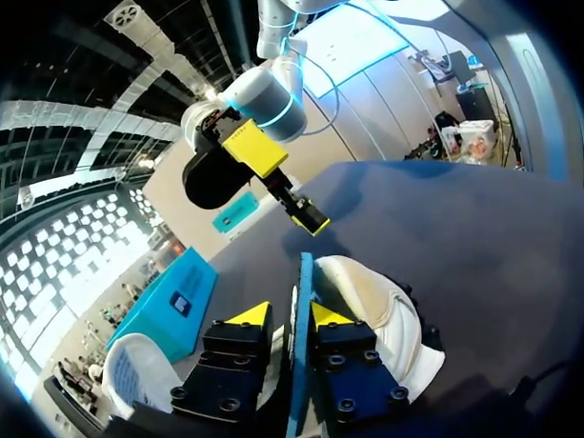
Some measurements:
closer to camera: pixel (180, 173) or pixel (120, 254)? pixel (180, 173)
Estimate the true distance between pixel (180, 173) and pixel (265, 282). Report lengths in meters. No need to be exact. 2.2 m
How much distance separates the camera from pixel (461, 209)? Report lengths in meters. No need to be exact. 0.2 m
Distance of pixel (130, 141) from the lens? Report lengths in meters. No need to be exact. 4.5 m
Find the distance between pixel (440, 175) and the camera. Report lengths in meters. No need to be exact. 0.3 m
What's the camera's distance to pixel (123, 156)? Report lengths in meters. No need to be exact. 4.7 m
